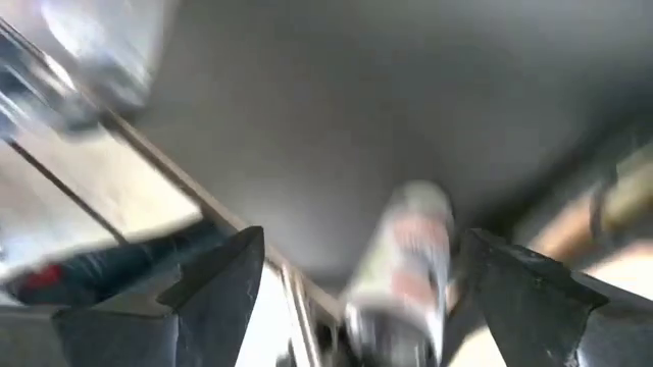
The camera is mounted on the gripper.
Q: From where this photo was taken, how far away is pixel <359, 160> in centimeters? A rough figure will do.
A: 31cm
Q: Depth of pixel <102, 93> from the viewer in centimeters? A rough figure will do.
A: 41cm
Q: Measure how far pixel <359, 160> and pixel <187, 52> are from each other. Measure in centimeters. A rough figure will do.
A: 21cm
